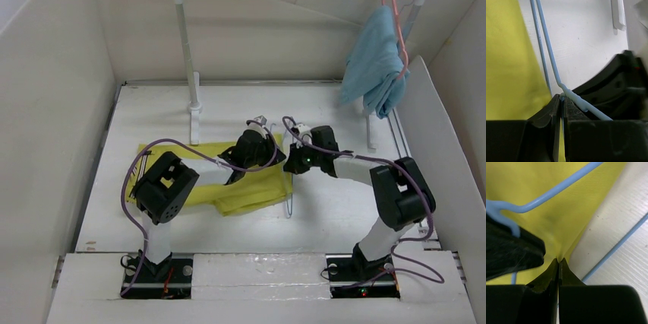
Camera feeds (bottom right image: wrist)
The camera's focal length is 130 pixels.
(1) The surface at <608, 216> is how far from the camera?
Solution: The camera sees the surface at <608, 216> at a depth of 5.9 in.
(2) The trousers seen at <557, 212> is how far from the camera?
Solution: The camera sees the trousers seen at <557, 212> at a depth of 6.4 in.
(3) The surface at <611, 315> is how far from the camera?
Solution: The camera sees the surface at <611, 315> at a depth of 1.1 in.
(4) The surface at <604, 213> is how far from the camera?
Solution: The camera sees the surface at <604, 213> at a depth of 5.9 in.
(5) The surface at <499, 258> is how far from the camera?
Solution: The camera sees the surface at <499, 258> at a depth of 3.4 in.
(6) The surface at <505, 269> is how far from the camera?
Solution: The camera sees the surface at <505, 269> at a depth of 3.6 in.
